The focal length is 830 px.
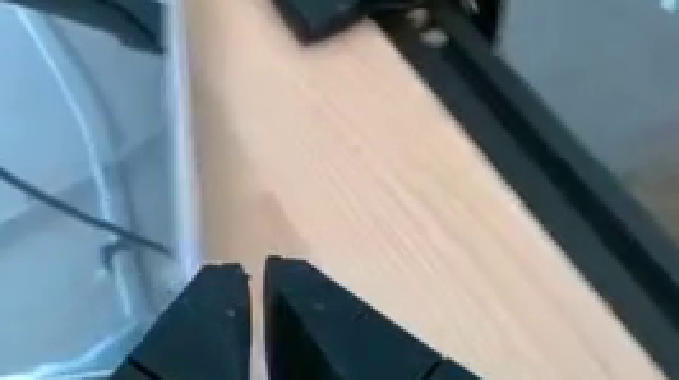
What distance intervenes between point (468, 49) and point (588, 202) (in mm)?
49

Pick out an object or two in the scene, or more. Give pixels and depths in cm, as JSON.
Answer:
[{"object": "black frame rail", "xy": [573, 179], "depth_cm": 18.8}]

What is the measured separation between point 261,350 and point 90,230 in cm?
4.8

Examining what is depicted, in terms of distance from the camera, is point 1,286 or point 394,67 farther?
point 394,67

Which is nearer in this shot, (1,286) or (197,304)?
(197,304)

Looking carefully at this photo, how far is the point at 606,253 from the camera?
0.178 meters

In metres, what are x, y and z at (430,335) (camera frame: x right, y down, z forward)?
(0.016, 0.028, 0.168)

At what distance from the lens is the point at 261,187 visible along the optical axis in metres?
0.190

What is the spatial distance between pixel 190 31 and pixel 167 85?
23 mm

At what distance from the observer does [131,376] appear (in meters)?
0.071

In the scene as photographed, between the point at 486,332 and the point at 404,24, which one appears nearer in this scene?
the point at 486,332

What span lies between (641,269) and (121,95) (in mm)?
122

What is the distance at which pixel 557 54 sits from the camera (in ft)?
4.227

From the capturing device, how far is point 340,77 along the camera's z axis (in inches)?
8.15

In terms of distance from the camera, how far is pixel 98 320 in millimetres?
169

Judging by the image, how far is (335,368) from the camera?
78 millimetres

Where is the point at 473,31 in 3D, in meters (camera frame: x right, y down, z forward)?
(0.032, -0.040, 0.214)

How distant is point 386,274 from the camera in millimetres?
176
